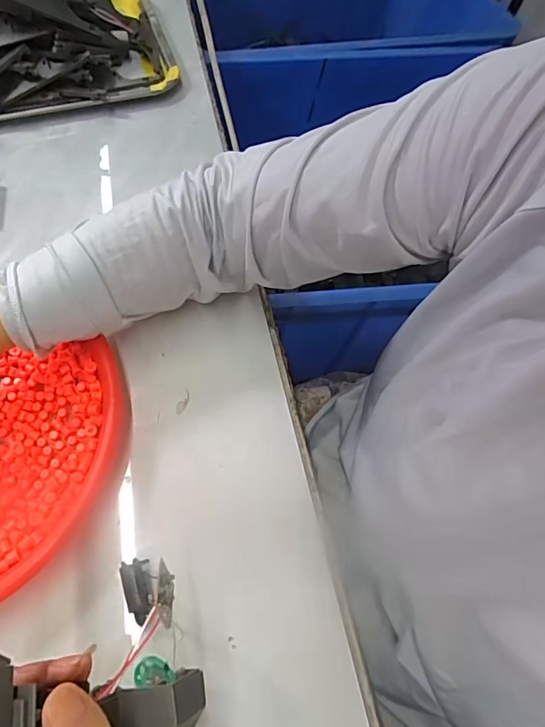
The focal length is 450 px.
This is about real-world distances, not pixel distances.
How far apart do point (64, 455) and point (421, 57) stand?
2.823 feet

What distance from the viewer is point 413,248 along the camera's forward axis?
25.9cm

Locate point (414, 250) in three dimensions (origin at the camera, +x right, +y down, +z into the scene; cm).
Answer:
(7.4, -6.4, 26.0)

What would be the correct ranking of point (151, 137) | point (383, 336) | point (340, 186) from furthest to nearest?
point (383, 336) > point (151, 137) > point (340, 186)

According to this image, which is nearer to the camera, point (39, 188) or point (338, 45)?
point (39, 188)

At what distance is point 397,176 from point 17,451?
298 millimetres

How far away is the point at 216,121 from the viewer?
0.517m

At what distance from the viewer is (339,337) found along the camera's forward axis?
1.850ft

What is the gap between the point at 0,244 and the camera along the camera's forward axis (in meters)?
0.395

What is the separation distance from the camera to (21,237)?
15.81 inches

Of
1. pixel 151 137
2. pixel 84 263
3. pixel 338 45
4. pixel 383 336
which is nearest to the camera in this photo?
pixel 84 263

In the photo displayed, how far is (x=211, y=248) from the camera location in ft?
1.026

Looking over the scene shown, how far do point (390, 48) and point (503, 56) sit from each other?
68.8cm

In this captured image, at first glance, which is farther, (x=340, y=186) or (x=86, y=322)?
(x=86, y=322)

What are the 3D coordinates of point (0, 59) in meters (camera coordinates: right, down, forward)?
(-0.303, -0.339, 0.431)

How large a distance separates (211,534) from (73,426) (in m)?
0.125

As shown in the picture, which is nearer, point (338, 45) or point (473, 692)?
point (473, 692)

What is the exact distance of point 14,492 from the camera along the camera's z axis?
0.950 ft

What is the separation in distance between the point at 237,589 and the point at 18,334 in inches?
8.65

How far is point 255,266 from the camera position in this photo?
0.324 m

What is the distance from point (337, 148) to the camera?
25.6 cm

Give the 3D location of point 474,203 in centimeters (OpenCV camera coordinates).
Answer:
(8.8, -7.4, 21.9)
